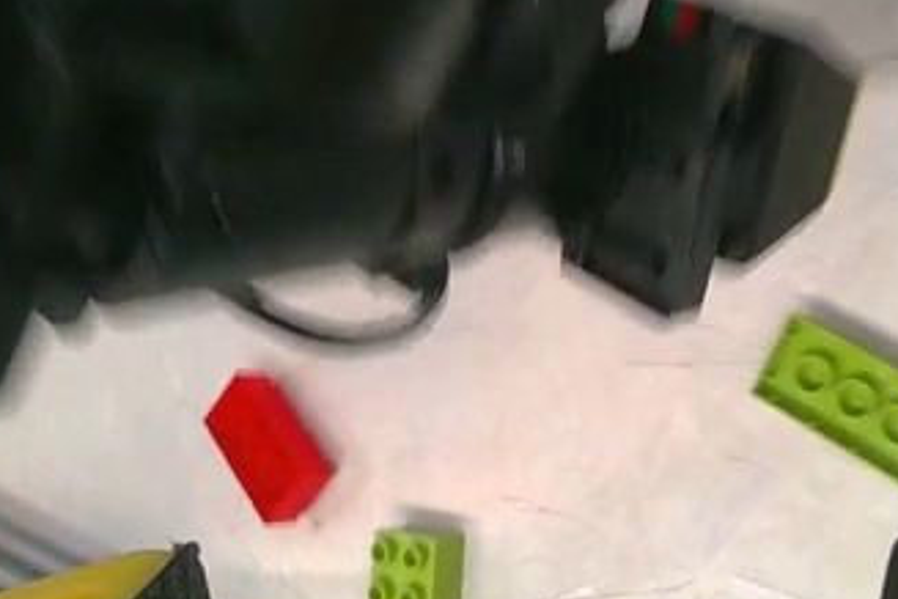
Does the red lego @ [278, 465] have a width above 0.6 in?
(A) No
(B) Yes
(B) Yes
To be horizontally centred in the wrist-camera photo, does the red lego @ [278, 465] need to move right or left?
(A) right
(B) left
(A) right
